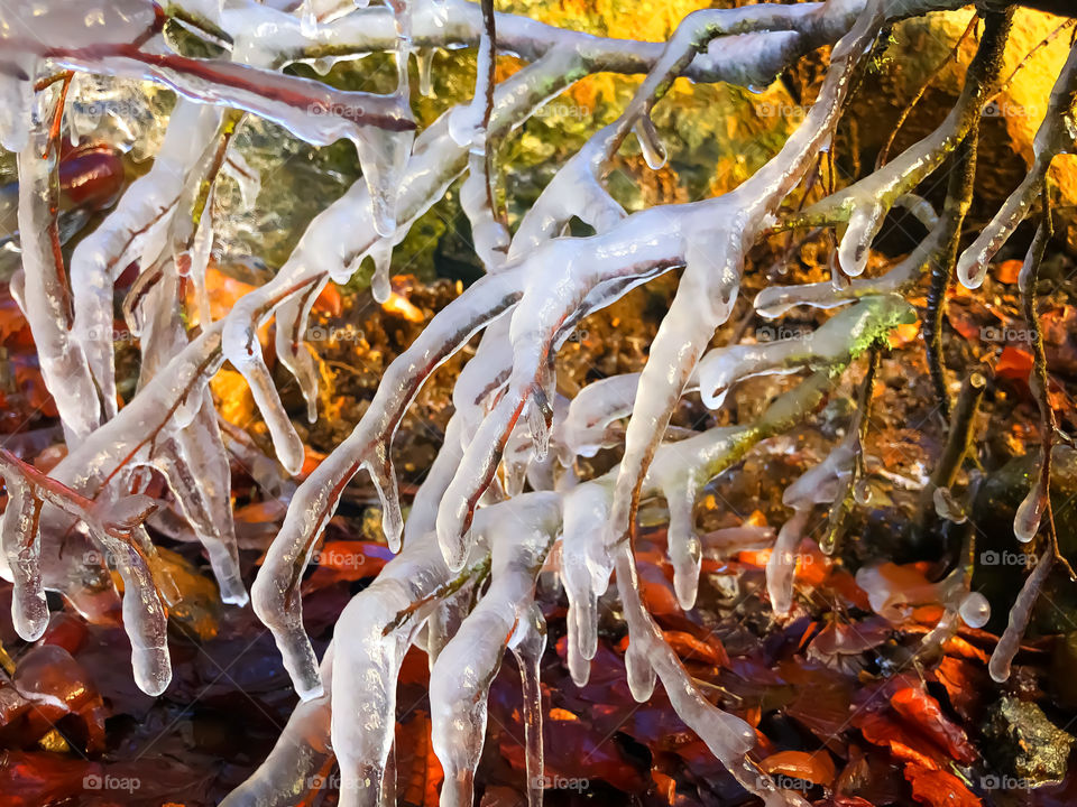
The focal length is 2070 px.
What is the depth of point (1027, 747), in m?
0.960
